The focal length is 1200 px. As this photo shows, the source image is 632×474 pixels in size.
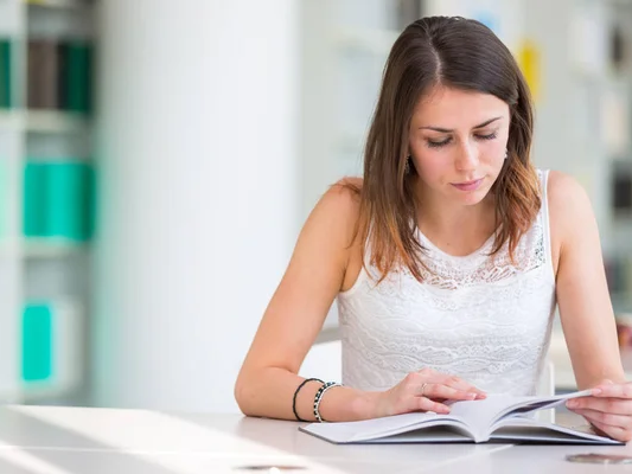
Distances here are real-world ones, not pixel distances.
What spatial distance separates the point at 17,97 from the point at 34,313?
74 cm

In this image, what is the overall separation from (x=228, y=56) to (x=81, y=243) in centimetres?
86

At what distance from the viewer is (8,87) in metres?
3.87

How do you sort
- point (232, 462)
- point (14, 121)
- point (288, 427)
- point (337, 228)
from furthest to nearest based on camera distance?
point (14, 121) > point (337, 228) > point (288, 427) > point (232, 462)

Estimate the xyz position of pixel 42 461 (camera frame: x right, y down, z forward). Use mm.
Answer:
(-338, 277, 1472)

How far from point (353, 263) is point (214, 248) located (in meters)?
2.00

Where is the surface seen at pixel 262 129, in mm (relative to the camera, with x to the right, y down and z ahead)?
(-184, -371, 4128)

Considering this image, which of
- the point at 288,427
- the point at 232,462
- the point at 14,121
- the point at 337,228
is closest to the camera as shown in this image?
the point at 232,462

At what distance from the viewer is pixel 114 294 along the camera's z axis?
164 inches

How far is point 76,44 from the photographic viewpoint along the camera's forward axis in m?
4.21

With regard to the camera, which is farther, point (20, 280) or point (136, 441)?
point (20, 280)

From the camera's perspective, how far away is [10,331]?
3.94m

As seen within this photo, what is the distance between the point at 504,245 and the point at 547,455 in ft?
2.23

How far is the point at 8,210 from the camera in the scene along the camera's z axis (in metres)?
3.89

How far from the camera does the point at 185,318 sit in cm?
405

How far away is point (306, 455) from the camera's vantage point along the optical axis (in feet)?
4.89

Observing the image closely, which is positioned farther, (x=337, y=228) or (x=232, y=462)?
(x=337, y=228)

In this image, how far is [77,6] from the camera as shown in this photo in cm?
428

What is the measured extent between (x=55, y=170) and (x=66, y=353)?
2.13 ft

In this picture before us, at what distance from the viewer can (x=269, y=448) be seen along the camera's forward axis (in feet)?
5.08

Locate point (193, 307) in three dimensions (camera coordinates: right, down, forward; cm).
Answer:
(-41, 24, 405)

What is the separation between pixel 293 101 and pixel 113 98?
2.09ft

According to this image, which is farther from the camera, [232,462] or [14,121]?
[14,121]
